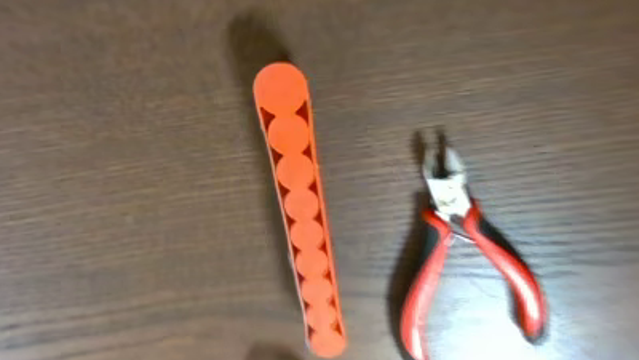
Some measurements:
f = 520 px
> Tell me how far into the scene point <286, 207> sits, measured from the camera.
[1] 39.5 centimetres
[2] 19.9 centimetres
2
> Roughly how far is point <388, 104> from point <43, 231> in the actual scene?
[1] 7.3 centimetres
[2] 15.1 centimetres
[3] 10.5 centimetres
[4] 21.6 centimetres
2
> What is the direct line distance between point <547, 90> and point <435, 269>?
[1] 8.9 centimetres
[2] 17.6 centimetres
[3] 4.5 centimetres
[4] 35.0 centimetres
1
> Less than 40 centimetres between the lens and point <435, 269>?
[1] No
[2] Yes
2
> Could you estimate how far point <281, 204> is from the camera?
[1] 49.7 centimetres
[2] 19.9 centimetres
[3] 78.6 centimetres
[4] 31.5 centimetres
2
